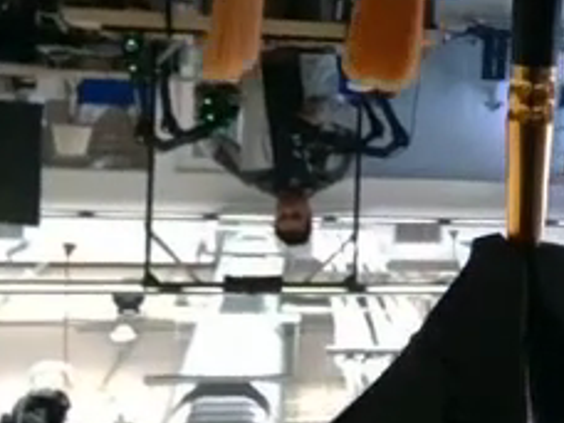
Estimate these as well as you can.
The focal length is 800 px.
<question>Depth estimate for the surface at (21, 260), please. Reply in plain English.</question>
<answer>Measured from the camera, the surface at (21, 260) is 571.8 cm away.</answer>
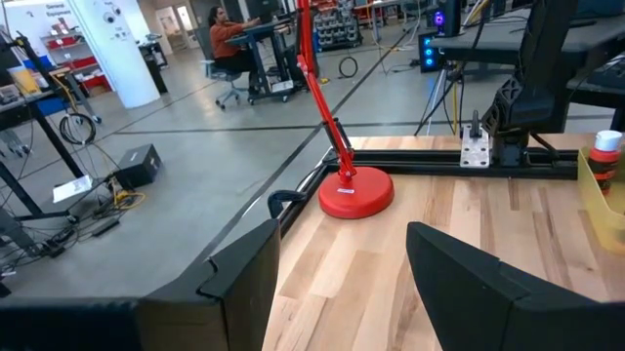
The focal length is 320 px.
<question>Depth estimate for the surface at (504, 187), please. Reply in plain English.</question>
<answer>Measured from the camera, the surface at (504, 187) is 55.5 cm away.</answer>
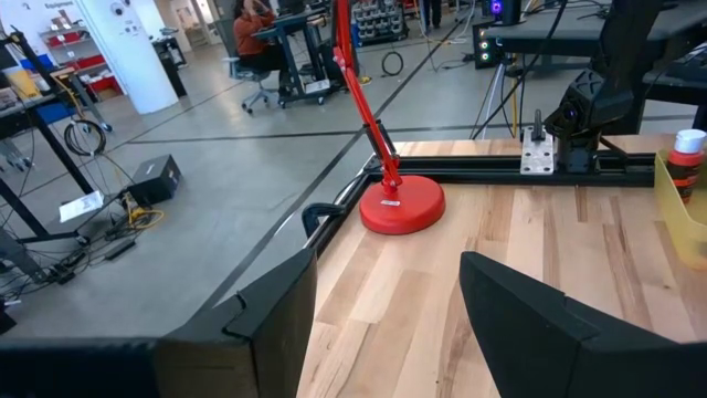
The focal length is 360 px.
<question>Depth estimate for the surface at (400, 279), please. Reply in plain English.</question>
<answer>Measured from the camera, the surface at (400, 279) is 49.0 cm away.</answer>
